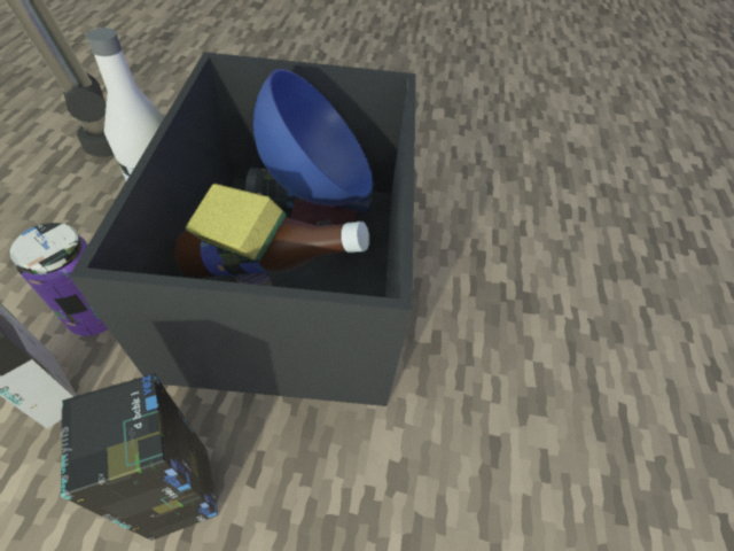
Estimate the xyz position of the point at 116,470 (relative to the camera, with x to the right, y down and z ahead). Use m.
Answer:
(-0.176, 0.137, 0.321)

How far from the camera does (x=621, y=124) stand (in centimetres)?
99.7

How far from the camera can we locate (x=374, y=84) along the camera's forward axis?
650mm

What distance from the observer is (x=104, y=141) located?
79.9 cm

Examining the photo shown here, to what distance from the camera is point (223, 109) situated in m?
0.701

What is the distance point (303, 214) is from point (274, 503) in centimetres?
38.2

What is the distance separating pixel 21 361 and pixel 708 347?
2.810 feet

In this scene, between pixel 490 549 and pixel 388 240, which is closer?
pixel 490 549

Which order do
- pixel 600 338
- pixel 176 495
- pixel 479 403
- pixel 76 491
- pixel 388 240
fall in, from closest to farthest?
1. pixel 76 491
2. pixel 176 495
3. pixel 479 403
4. pixel 600 338
5. pixel 388 240

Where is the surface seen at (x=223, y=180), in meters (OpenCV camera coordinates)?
(-0.235, -0.155, 0.747)

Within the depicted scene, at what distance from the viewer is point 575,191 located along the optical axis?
851 millimetres

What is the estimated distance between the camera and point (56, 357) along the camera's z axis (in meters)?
0.584

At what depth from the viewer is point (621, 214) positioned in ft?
2.691

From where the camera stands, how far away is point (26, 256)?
1.631ft

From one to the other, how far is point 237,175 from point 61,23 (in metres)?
0.737

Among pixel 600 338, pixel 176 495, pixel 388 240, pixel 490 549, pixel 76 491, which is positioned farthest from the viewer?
pixel 388 240

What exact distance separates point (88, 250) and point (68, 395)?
20.9cm

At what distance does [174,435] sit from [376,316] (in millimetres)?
197

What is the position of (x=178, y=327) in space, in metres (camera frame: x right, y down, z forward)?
(-0.188, 0.052, 0.454)

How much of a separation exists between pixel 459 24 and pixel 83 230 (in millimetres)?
1067

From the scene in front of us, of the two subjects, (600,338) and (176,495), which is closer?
(176,495)

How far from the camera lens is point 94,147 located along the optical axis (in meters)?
0.801
